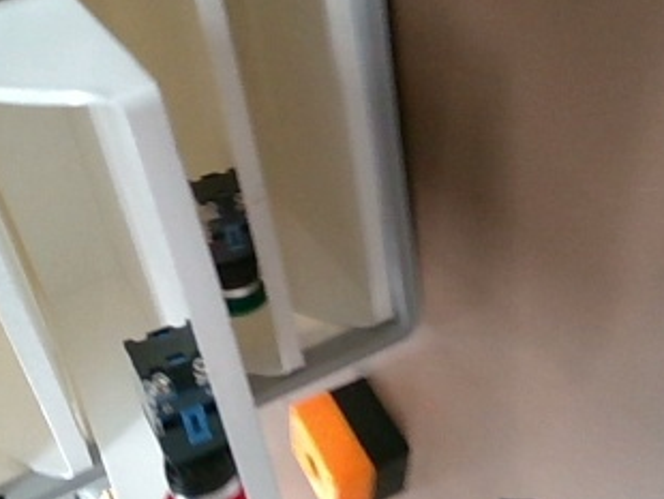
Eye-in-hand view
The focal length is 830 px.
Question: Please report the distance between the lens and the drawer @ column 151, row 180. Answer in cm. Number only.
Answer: 23.1

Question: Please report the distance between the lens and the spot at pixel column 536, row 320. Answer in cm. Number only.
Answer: 39.3

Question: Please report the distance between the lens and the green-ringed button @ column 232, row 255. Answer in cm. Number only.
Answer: 44.6

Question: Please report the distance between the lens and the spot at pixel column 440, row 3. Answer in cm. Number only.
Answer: 37.2

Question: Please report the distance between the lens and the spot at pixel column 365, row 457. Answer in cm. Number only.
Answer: 62.9

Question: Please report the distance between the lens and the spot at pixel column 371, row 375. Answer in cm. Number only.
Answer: 65.1

